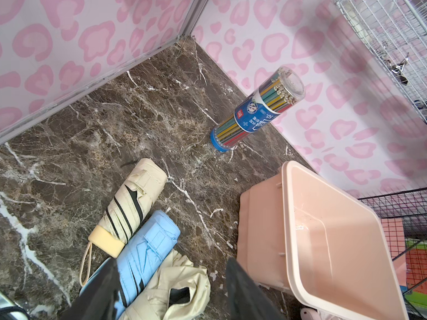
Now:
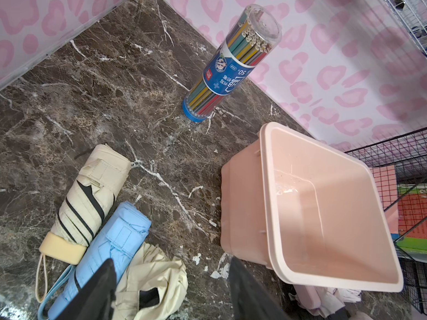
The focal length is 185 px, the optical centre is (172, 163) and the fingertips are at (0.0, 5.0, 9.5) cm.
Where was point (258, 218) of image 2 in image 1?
[277, 242]
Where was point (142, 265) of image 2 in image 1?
[172, 268]
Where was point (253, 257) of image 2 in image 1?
[270, 278]
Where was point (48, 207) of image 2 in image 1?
[96, 204]
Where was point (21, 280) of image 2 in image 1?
[68, 264]
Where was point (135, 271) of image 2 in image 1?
[166, 272]
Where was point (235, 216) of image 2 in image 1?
[252, 240]
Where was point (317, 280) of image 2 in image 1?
[330, 306]
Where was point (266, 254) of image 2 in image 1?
[283, 275]
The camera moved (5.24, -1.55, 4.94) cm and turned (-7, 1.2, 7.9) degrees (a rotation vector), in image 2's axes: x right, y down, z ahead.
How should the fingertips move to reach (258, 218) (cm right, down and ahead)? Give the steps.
Same point in image 1: (277, 242)
Lens distortion: small
With the camera's turn undone = (277, 242) rotated by (7, -1.2, -7.9) degrees = (276, 202)
Parallax in x = 276 - 258 = 18 px
Pixels from centre = 276 - 172 = 104 px
Depth = (focal length * move right - pixels from centre * move ahead) / parallax = (185 * 5.24 - 104 * 4.94) / 18 = (969.4 - 513.76) / 18 = 455.64 / 18 = 25.3 cm
Right of the camera: about 11.8 cm
Down from the camera: about 7.2 cm
From the fingertips = (right, down, depth) - fingertips = (11.8, 7.2, 25.3) - (0.0, 5.0, 9.5) = (11.8, 2.2, 15.8) cm
Between the fingers? no
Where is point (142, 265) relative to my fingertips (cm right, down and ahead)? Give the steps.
Same point in image 1: (172, 268)
Lens distortion: small
With the camera's turn undone = (172, 268) rotated by (7, -1.2, -7.9) degrees = (180, 239)
Parallax in x = 180 - 142 = 38 px
Pixels from centre = 180 - 172 = 8 px
Depth = (focal length * move right - pixels from centre * move ahead) / parallax = (185 * 5.24 - 8 * 4.94) / 38 = (969.4 - 39.52) / 38 = 929.88 / 38 = 24.5 cm
Right of the camera: about -3.9 cm
Down from the camera: about 12.7 cm
From the fingertips = (right, down, depth) - fingertips = (-3.9, 12.7, 24.5) - (0.0, 5.0, 9.5) = (-3.9, 7.7, 15.0) cm
Between the fingers? no
